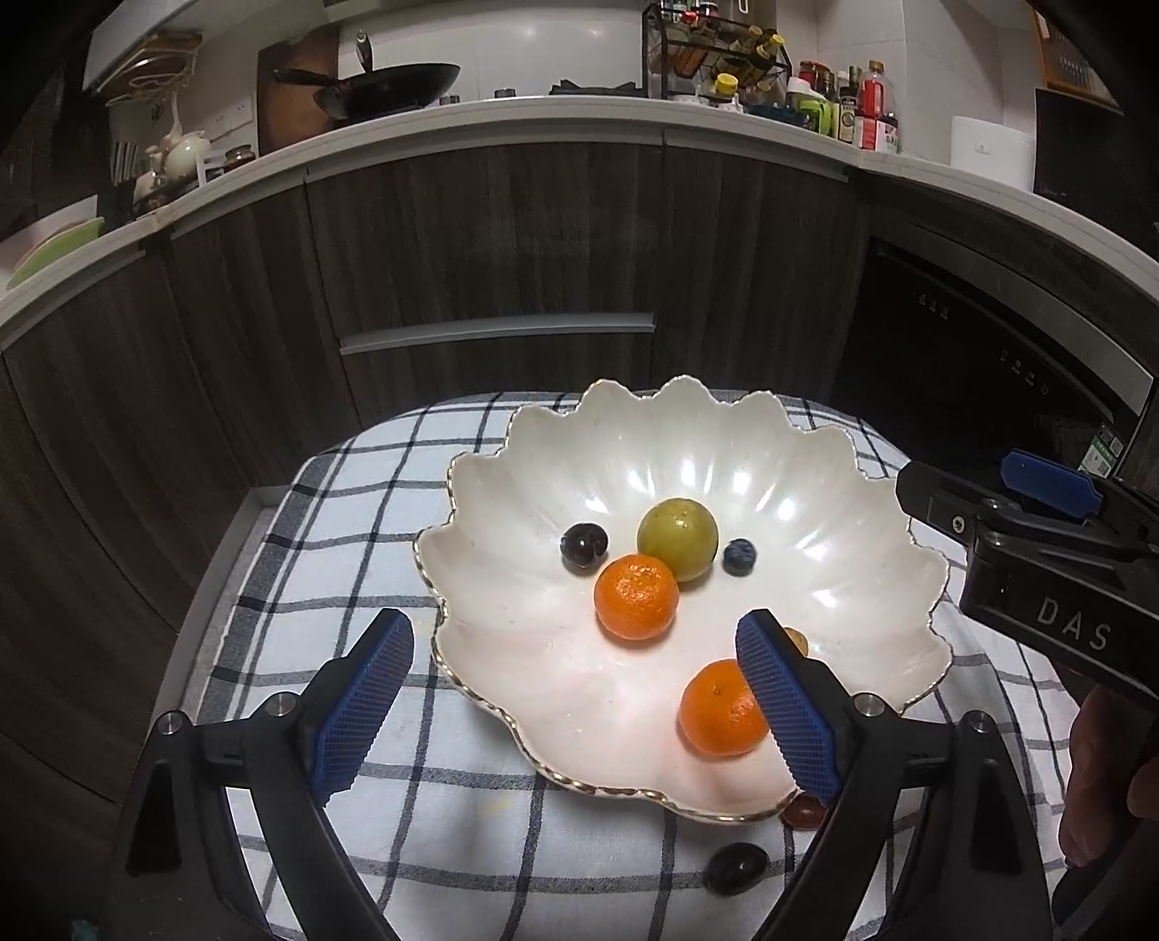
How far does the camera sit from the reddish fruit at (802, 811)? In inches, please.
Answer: The reddish fruit at (802, 811) sits about 5.7 inches away.
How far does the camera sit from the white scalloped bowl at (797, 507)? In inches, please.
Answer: The white scalloped bowl at (797, 507) sits about 10.9 inches away.
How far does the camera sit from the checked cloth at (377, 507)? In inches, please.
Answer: The checked cloth at (377, 507) sits about 12.1 inches away.
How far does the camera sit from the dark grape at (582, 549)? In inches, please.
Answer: The dark grape at (582, 549) sits about 9.9 inches away.
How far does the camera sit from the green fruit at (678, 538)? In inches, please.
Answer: The green fruit at (678, 538) sits about 9.1 inches away.
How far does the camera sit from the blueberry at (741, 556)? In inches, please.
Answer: The blueberry at (741, 556) sits about 9.9 inches away.
